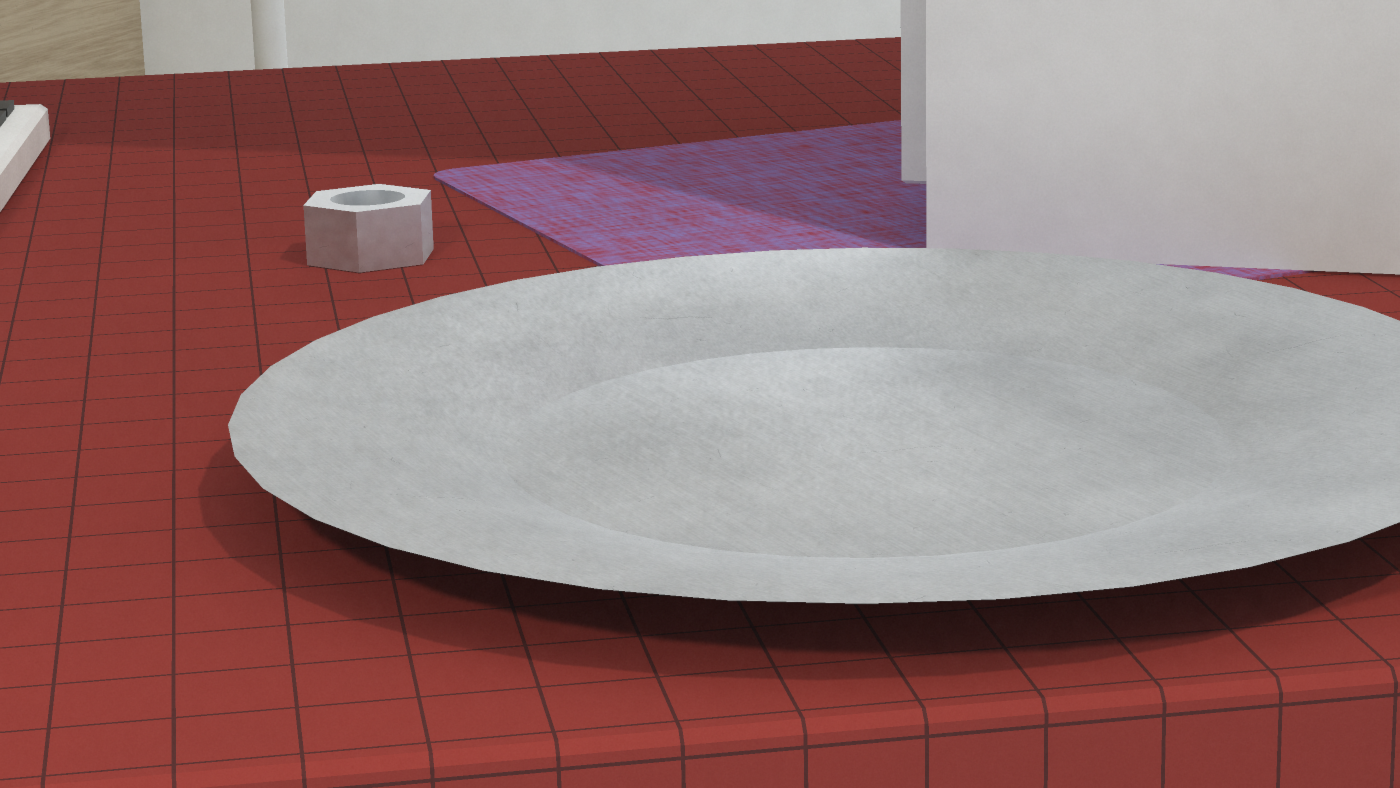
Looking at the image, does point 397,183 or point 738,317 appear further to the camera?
point 397,183

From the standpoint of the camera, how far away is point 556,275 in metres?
0.720

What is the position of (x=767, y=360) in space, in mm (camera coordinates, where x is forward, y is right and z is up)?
(681, 16, 8)

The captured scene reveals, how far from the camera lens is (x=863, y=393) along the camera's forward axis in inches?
25.69

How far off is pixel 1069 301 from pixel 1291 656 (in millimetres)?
205

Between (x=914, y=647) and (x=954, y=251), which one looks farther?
(x=954, y=251)

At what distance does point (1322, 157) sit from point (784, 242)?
14.9 centimetres

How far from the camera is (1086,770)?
493mm

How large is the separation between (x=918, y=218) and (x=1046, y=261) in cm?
12.1

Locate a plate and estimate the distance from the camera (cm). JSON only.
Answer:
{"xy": [845, 425], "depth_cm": 62.9}

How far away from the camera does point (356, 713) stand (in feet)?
1.609

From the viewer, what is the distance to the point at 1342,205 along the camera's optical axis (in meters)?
0.764

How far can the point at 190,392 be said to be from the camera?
2.248 ft

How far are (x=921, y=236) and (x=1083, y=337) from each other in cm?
14.4

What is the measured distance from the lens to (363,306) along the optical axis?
76.1 cm

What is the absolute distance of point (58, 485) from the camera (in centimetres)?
61.7

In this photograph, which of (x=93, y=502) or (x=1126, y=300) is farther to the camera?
(x=1126, y=300)

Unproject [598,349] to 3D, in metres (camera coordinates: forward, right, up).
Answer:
(0.680, -0.023, 0.010)
